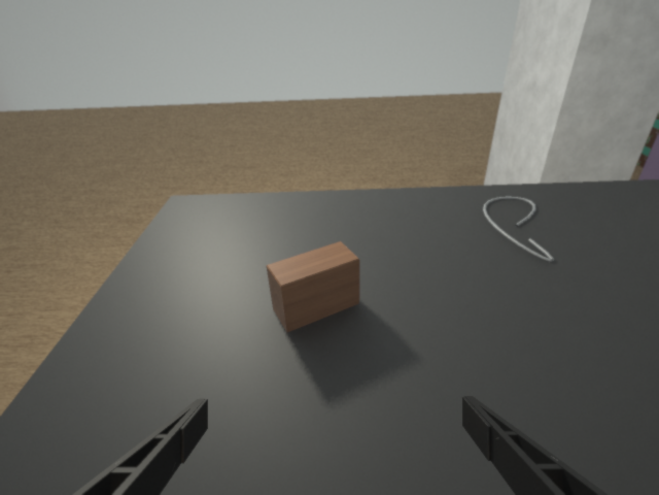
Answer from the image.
ok so the block seen at column 314, row 285 and the surface at column 573, row 251, which one is further away from the camera in this shot
Between the surface at column 573, row 251 and the block seen at column 314, row 285, the one that lies farther from the camera is the surface at column 573, row 251.

Estimate the distance from the camera to the surface at column 5, row 399.
The camera sees the surface at column 5, row 399 at a depth of 1254 mm.

How far back from the lens is the surface at column 263, row 483?
In camera coordinates, the surface at column 263, row 483 has a depth of 312 mm.

Need depth of the surface at column 393, row 476 from the camera.
From the lens, the surface at column 393, row 476 is about 312 mm away.

Camera-to-surface at column 290, row 180 range?
The surface at column 290, row 180 appears at a camera distance of 2639 mm.

If I'm looking through this camera, how far away is the surface at column 607, row 213?
The camera sees the surface at column 607, row 213 at a depth of 652 mm.

Would you say the surface at column 143, row 319 lies more than 200 mm from where the camera is? Reply YES or NO.
YES

